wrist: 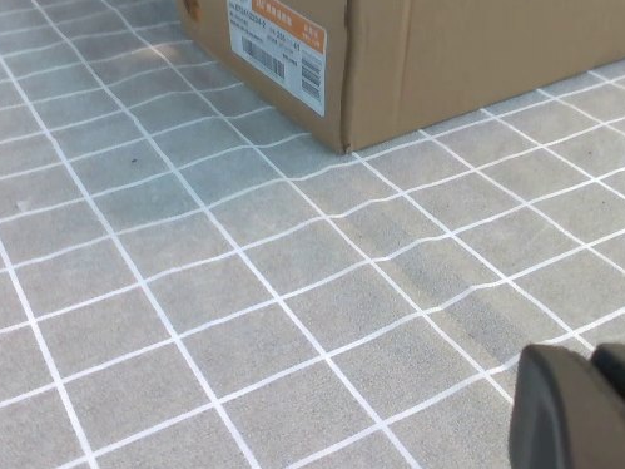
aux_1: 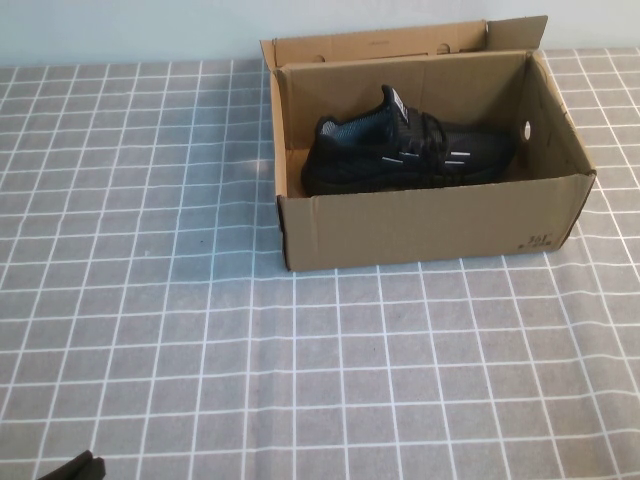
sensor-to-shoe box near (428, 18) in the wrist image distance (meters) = 0.393
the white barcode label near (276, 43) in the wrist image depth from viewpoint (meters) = 0.440
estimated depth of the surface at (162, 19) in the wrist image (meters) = 0.582
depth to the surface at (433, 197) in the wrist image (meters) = 0.397
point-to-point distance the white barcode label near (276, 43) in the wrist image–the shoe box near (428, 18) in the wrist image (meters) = 0.093
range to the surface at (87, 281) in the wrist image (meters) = 0.339
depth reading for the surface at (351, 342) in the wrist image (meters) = 0.312
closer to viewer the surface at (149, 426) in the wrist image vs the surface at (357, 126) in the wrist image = surface at (149, 426) in the wrist image
